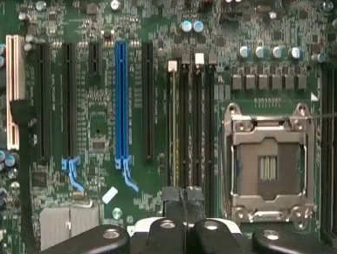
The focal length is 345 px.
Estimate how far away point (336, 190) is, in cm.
27.4
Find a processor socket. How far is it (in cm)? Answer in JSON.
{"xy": [266, 170], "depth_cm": 27.4}
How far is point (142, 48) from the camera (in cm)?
26.4
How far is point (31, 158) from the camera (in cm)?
27.2
